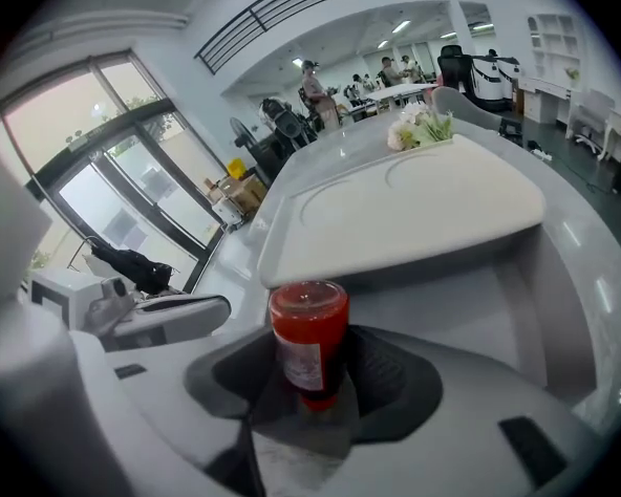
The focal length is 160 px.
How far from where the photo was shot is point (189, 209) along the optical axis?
218.6 cm

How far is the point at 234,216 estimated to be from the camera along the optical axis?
2.340 metres

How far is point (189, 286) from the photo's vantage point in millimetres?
2056

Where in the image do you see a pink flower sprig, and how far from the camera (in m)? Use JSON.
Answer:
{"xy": [420, 130], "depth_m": 0.228}

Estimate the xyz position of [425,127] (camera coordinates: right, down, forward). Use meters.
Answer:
(0.221, -0.235, 0.221)

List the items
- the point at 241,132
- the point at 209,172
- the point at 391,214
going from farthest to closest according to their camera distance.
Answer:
the point at 209,172 → the point at 241,132 → the point at 391,214

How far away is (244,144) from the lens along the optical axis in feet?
7.202

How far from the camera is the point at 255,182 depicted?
2.449m

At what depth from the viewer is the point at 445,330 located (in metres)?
0.111

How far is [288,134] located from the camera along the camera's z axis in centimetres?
209.8

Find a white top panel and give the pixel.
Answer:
[403,217]

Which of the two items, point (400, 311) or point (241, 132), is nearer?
point (400, 311)

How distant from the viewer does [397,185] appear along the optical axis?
137 mm

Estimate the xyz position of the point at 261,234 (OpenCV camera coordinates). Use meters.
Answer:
(-0.116, -0.034, 0.368)

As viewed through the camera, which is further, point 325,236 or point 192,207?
point 192,207

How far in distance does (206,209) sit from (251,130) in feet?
5.995

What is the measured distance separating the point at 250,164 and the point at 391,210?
12.672ft

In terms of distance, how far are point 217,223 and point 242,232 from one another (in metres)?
0.710

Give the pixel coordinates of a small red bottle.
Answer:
(309,342)

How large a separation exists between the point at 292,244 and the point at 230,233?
2.854 metres
